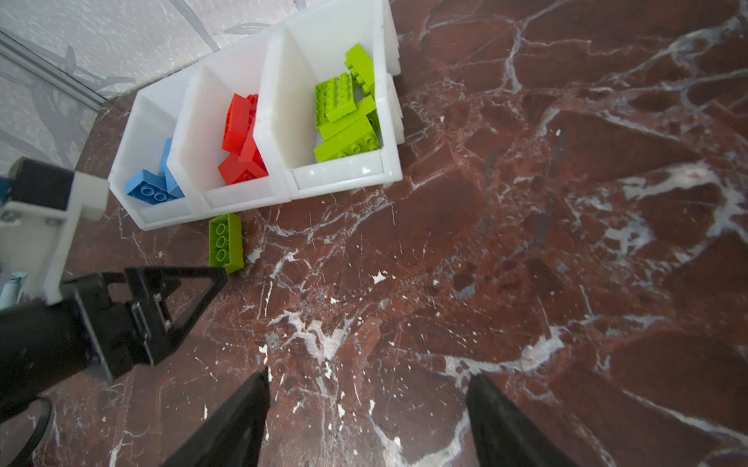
the green lego at column 224, row 237 lateral side relative to the gripper: Left.
Image vertical correction to aim the jaws at the green brick at column 359, row 64: Up.
end effector approach distance the green lego at column 224, row 237: 216 millimeters.
the green brick at column 359, row 64 forward offset from the jaw tips along the tool axis: 277 millimeters.
